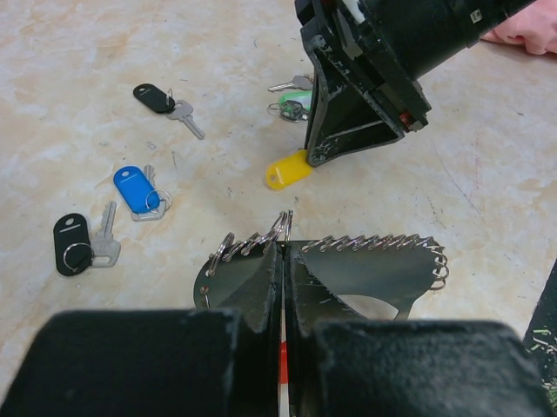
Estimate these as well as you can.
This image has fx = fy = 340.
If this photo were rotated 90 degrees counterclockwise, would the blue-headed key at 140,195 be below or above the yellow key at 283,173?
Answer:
below
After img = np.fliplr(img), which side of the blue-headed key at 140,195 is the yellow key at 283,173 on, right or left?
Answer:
left
